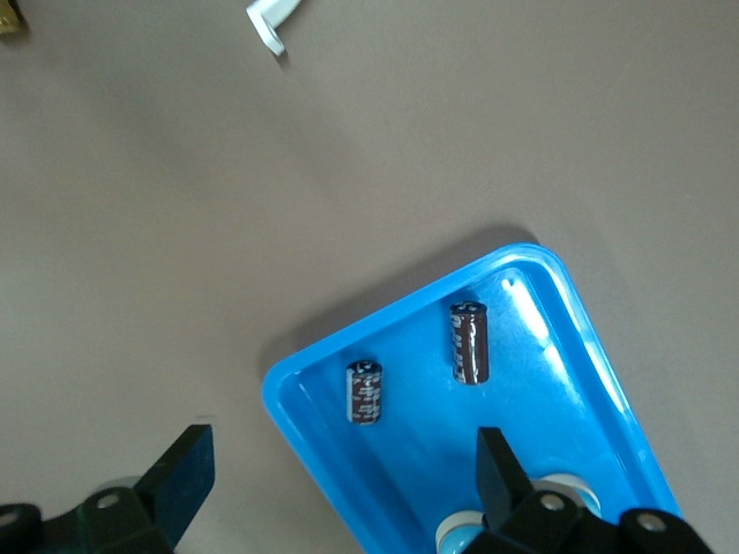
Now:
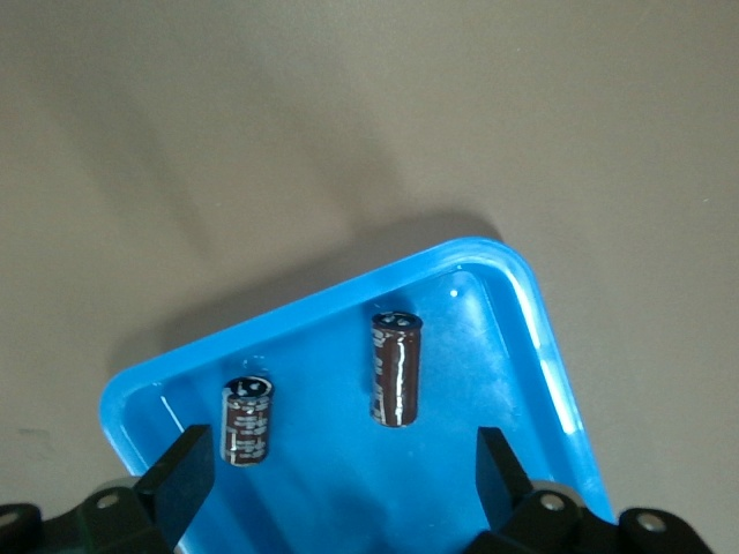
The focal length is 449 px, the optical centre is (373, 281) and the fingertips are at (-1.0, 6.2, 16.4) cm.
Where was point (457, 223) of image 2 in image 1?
[504, 234]
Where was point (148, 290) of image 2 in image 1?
[285, 305]
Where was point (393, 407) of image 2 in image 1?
[471, 370]
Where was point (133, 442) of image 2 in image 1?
[287, 415]
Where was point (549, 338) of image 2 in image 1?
[581, 311]
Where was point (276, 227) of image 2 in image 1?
[374, 250]
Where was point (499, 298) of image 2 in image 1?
[541, 285]
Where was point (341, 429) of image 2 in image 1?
[432, 393]
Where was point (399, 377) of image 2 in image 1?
[473, 348]
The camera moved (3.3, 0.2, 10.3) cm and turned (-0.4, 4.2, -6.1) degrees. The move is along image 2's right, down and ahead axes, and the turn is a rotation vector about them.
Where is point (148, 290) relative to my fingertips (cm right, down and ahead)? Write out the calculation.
Match in image 1: (285, 305)
Lens distortion: small
Corrected for the turn = (285, 305) rotated by (0.4, -4.2, 6.1) degrees = (248, 291)
Parallax in x = 248 − 148 = 100 px
Pixels from centre = 248 − 373 = -125 px
Depth = (focal length × move right − pixels from centre × move ahead) / parallax = (449 × 3.3 − (-125) × 10.3) / 100 = (1481.7 − (-1287.5)) / 100 = 2769.2 / 100 = 27.7 cm
Right of the camera = (x − centre x) × depth / focal length = (148 − 373) × 27.7 / 449 = -13.9 cm
Down from the camera = (y − centre y) × depth / focal length = (290 − 281) × 27.7 / 449 = 0.6 cm
From the fingertips = (right, down, depth) − fingertips = (-13.9, 0.6, 27.7) − (-1.0, 6.2, 16.4) = (-12.9, -5.6, 11.3) cm
Between the fingers? no
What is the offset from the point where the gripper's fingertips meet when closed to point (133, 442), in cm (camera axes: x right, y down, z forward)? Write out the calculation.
Match in image 1: (287, 415)
Lens distortion: small
Corrected for the turn = (287, 415) rotated by (0.4, -4.2, 6.1) degrees = (239, 402)
Parallax in x = 239 − 133 = 106 px
Pixels from centre = 239 − 373 = -134 px
Depth = (focal length × move right − pixels from centre × move ahead) / parallax = (449 × 3.3 − (-134) × 10.3) / 106 = (1481.7 − (-1380.2)) / 106 = 2861.9 / 106 = 27.0 cm
Right of the camera ≈ -14.6 cm
Down from the camera ≈ 9.8 cm
From the fingertips = (right, down, depth) − fingertips = (-14.6, 9.8, 27.0) − (-1.0, 6.2, 16.4) = (-13.6, 3.6, 10.6) cm
Between the fingers? no
